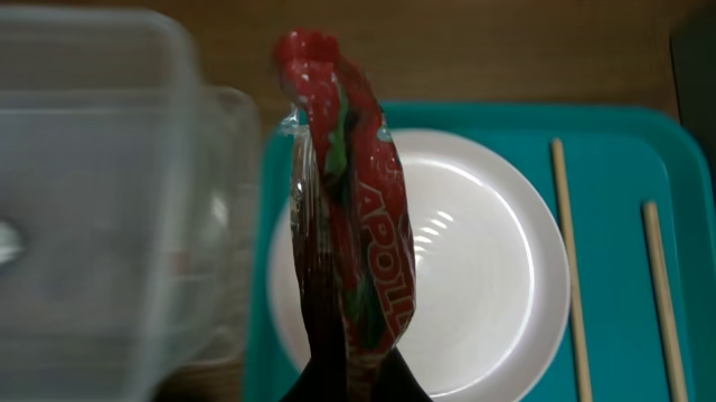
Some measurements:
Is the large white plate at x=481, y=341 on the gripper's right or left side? right
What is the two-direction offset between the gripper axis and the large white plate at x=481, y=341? 8.0 cm right; 11.2 cm down
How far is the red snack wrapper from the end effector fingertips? 2.9 cm
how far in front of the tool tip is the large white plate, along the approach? 10.0 cm
